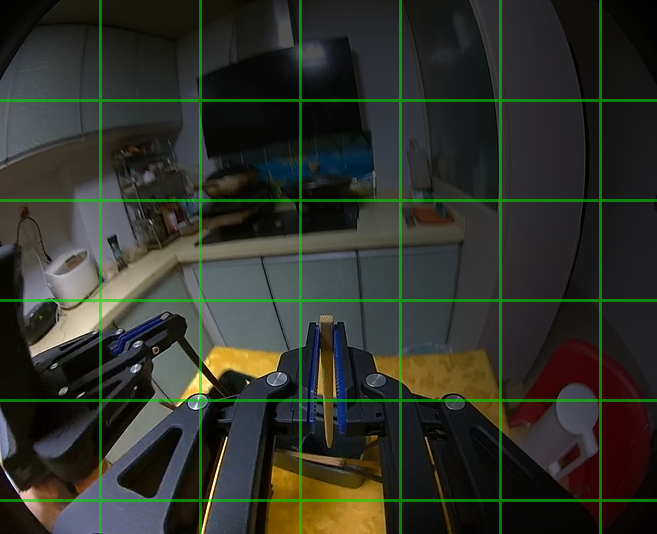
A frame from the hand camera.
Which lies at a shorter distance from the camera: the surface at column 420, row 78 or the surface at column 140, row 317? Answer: the surface at column 140, row 317
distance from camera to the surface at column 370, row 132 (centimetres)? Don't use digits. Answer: one hundred seventeen centimetres
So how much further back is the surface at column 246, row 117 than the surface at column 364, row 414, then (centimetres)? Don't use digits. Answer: one hundred one centimetres
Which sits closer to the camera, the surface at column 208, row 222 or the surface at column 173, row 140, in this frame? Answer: the surface at column 208, row 222
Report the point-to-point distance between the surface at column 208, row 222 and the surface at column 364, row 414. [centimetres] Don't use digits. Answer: one hundred fourteen centimetres
